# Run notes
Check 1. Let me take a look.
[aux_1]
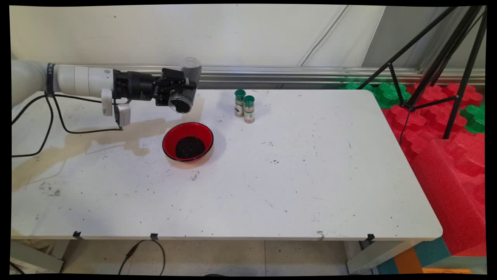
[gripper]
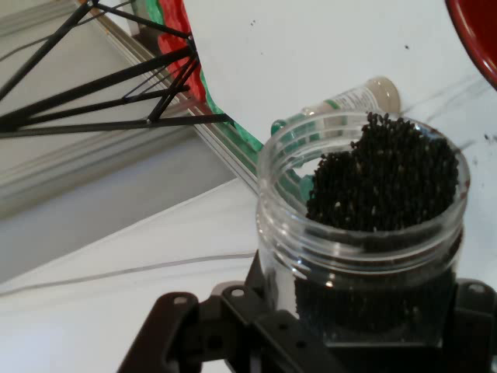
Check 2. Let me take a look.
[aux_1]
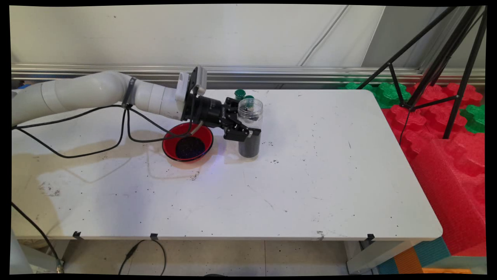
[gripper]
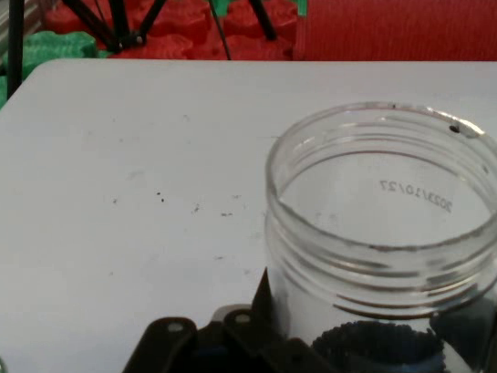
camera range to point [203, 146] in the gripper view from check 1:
118cm.
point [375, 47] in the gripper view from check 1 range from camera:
38cm.
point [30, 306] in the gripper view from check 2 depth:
37cm.
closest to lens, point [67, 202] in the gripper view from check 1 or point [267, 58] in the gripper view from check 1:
Point [267, 58] in the gripper view from check 1.
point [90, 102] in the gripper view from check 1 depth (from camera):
140cm.
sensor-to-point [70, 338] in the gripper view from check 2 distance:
35cm.
